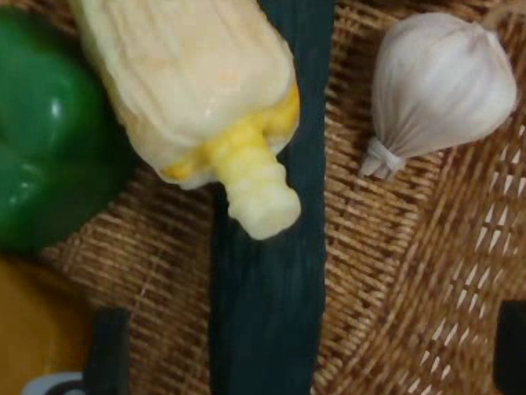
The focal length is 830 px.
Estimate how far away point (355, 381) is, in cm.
29.6
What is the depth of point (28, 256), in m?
0.279
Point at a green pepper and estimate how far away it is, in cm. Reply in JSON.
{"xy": [3, 127], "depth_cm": 24.1}
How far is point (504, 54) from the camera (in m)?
0.280
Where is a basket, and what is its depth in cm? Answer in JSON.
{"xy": [494, 220], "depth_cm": 29.1}
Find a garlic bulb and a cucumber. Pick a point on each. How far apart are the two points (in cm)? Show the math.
Garlic bulb: pixel (445, 86), depth ≈ 26.7 cm
Cucumber: pixel (267, 283), depth ≈ 24.3 cm
Offset in the image plane ≈ 8.5 cm
Depth offset = 26.7 − 24.3 = 2.4 cm
Straight-line distance = √(offset in the image plane² + depth offset²) = √(8.5² + 2.4²) = 8.8 cm
